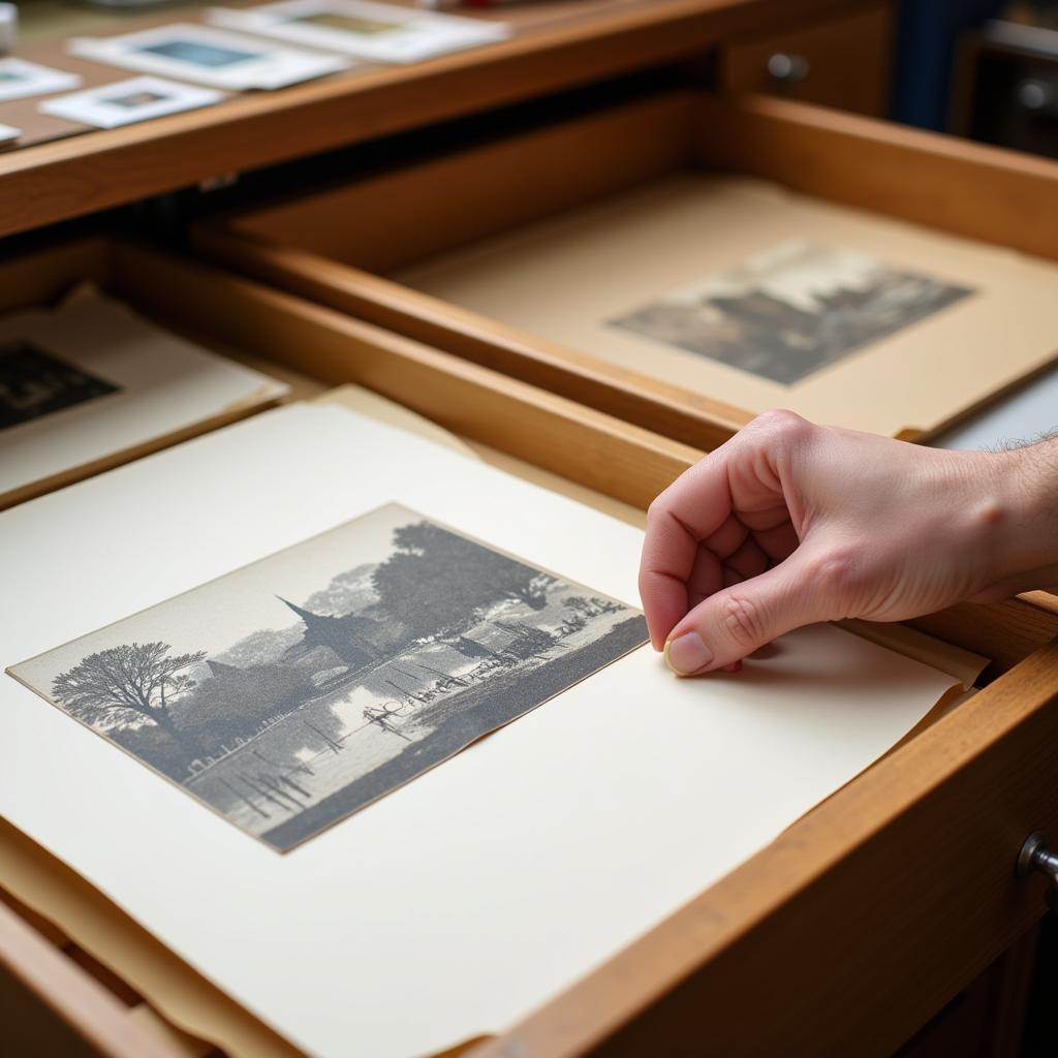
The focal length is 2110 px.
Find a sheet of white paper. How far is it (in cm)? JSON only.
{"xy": [208, 56], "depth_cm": 135.0}
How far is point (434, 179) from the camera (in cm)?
140.0
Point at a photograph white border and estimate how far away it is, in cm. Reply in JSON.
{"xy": [119, 115], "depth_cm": 121.0}
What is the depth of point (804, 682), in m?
0.922
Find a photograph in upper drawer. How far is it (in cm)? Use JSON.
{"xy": [336, 667], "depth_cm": 93.4}
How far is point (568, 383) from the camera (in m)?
1.113
